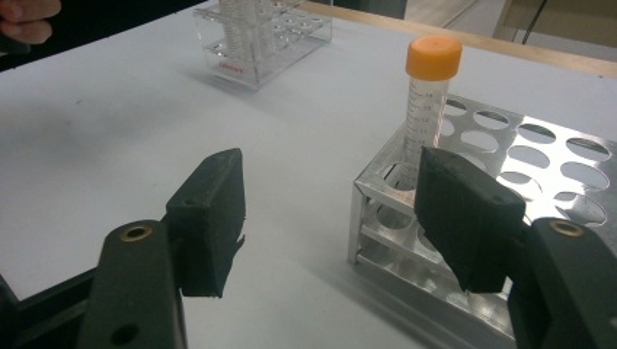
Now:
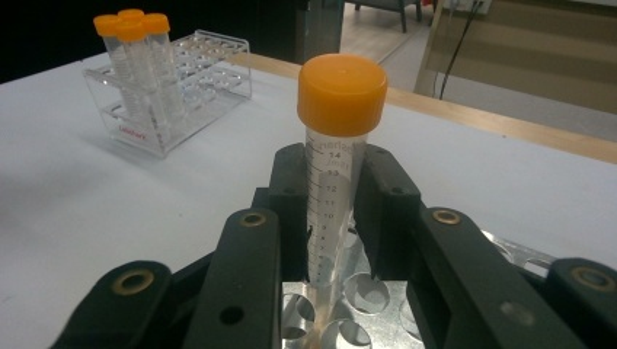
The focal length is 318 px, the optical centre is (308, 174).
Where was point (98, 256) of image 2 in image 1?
hidden
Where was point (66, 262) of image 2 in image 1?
[191, 164]
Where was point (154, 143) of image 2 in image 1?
[251, 76]
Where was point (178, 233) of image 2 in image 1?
[277, 148]
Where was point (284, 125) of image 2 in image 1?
[364, 65]
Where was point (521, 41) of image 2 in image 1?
out of view
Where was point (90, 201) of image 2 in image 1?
[202, 122]
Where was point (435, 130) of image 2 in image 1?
[521, 70]
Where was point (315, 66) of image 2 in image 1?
moved
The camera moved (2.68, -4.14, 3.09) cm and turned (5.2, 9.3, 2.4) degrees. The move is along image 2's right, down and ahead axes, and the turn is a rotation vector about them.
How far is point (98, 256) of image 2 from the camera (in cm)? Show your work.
Match in image 1: hidden, so can't triangulate
Depth ≈ 22.3 cm
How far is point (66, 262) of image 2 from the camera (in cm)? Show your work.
Match in image 1: (191, 164)
Lens distortion: small
Corrected for the turn = (191, 164) rotated by (-5.2, -9.3, -2.4) degrees = (128, 200)
Disparity in x = 128 - 66 = 62 px
Pixels from centre = 128 - 308 = -180 px
Depth = (focal length · move right - pixels from centre · move ahead) / disparity = (318 · 2.68 - (-180) · 3.09) / 62 = (852.24 - (-556.2)) / 62 = 1408.44 / 62 = 22.7 cm
